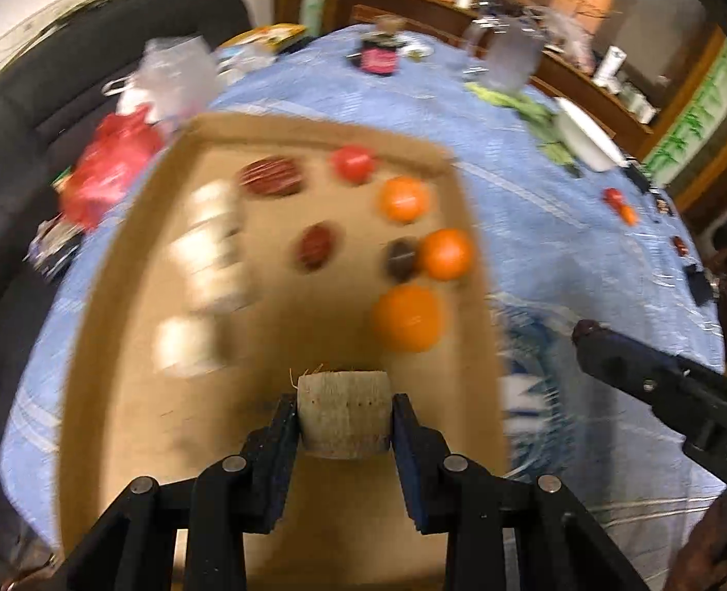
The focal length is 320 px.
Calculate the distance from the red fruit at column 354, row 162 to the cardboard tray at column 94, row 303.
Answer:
~18.7 cm
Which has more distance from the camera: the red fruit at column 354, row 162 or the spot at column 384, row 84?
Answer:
the spot at column 384, row 84
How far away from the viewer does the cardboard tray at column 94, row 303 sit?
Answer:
~11.3 cm
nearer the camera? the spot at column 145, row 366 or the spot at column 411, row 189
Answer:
the spot at column 145, row 366
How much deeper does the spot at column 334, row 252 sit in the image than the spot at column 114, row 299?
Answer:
~6.6 cm
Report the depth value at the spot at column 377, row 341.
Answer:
~17.4 cm
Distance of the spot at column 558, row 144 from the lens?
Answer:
~37.5 cm
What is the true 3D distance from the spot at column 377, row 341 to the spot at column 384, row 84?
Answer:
~34.4 cm
